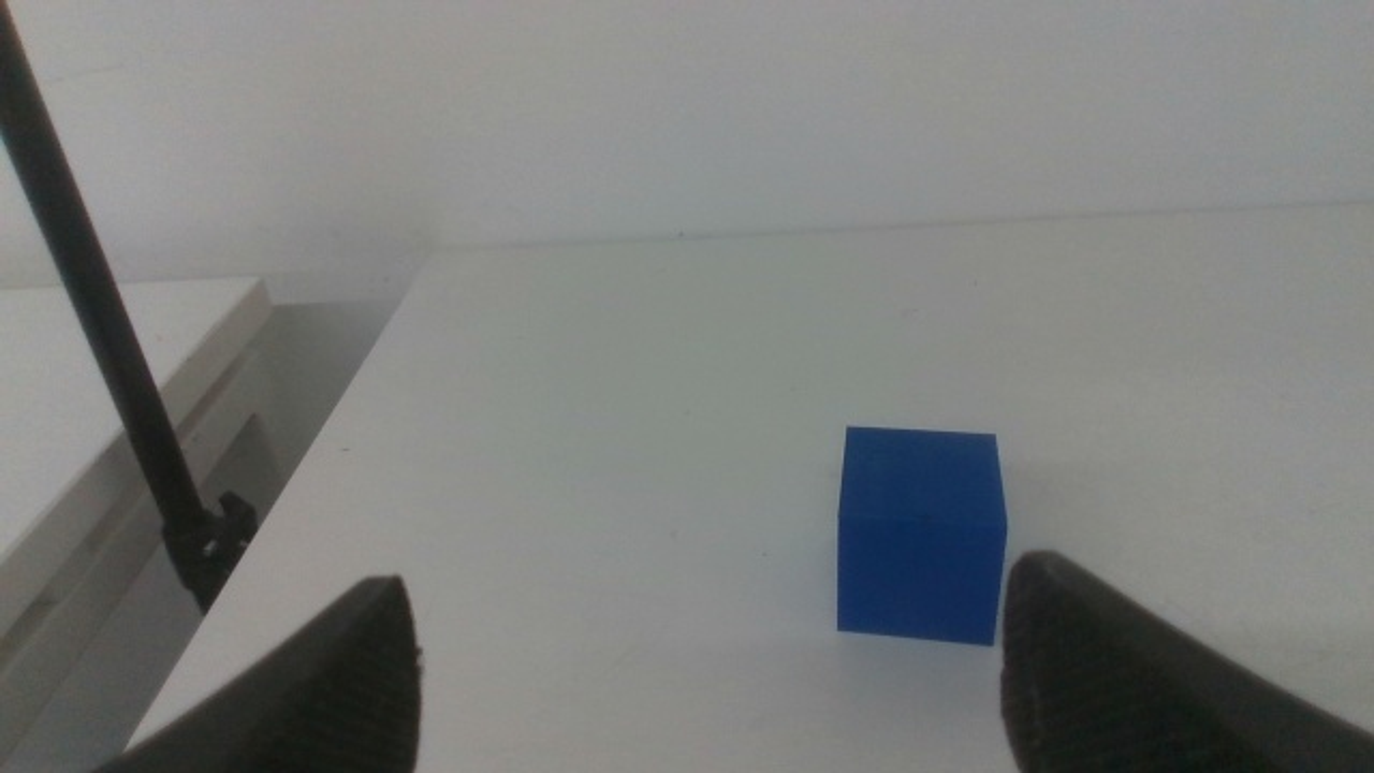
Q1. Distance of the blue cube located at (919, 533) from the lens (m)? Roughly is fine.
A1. Approximately 0.30 meters.

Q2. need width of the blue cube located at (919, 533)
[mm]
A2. My estimate is 50 millimeters.

